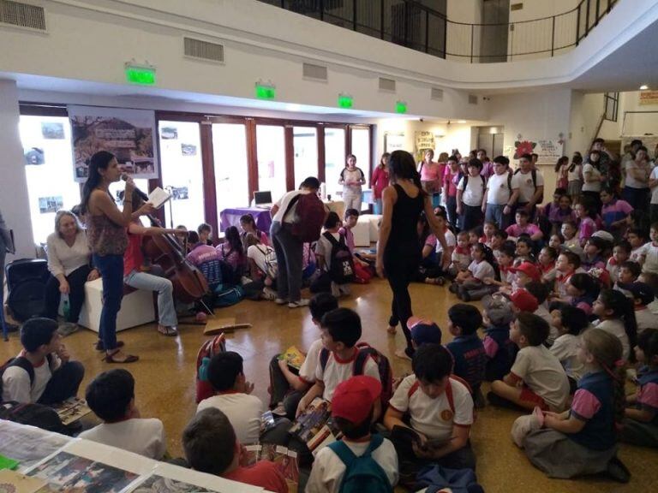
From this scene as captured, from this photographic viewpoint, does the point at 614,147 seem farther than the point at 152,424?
Yes

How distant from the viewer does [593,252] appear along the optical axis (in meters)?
4.97

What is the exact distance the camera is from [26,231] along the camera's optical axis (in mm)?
5176

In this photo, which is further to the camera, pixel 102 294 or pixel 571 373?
pixel 102 294

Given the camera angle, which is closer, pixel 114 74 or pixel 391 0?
pixel 114 74

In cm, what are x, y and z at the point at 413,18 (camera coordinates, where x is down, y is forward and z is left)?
(-542, 1170, -200)

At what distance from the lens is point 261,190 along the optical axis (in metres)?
8.85

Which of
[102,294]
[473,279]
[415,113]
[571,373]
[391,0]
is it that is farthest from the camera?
[391,0]

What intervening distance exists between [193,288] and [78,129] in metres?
2.87

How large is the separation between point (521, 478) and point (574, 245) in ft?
12.4

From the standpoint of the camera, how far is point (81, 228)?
4895mm

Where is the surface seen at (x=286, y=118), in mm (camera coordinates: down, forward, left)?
(-2337, 8992, 774)

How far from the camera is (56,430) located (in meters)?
2.31

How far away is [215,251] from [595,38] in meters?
6.91

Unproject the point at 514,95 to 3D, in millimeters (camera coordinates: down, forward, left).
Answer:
(-3754, 12234, -4605)

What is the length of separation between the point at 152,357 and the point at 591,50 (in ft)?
27.2

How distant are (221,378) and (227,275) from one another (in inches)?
139

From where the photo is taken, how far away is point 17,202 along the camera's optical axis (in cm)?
507

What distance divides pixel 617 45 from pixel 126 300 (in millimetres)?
6909

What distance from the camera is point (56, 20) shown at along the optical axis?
4.45m

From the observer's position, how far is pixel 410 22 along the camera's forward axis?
38.3 ft

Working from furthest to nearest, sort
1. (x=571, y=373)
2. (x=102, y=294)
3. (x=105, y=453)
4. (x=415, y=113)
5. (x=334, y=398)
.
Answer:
(x=415, y=113), (x=102, y=294), (x=571, y=373), (x=334, y=398), (x=105, y=453)

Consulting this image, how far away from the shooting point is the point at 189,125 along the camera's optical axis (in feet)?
24.9
